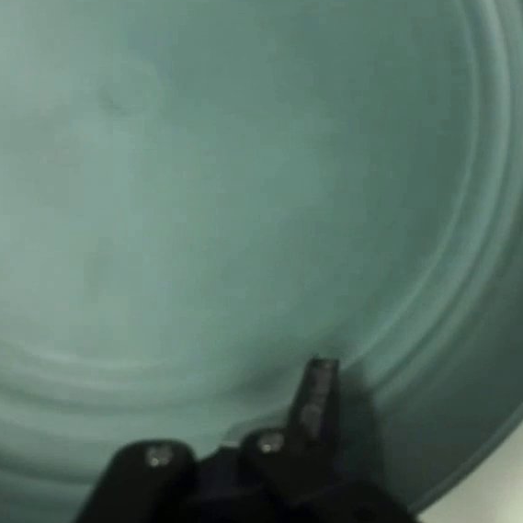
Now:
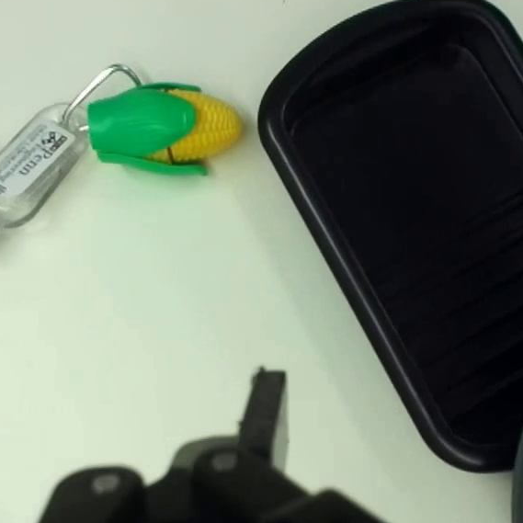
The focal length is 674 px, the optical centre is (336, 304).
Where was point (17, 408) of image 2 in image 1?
out of view
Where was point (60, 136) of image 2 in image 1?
out of view
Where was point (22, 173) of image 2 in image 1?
out of view
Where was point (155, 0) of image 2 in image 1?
out of view
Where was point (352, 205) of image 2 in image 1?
out of view
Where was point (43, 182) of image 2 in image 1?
out of view
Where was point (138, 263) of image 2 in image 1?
out of view
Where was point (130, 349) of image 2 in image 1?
out of view
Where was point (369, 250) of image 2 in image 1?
out of view
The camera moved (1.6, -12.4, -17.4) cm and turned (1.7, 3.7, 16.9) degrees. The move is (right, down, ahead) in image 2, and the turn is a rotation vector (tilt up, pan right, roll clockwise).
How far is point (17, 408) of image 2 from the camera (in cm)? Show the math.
In image 1: out of view, so can't triangulate
Depth ≈ 35.5 cm
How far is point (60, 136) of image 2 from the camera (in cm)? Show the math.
In image 1: out of view, so can't triangulate
Depth ≈ 36.3 cm
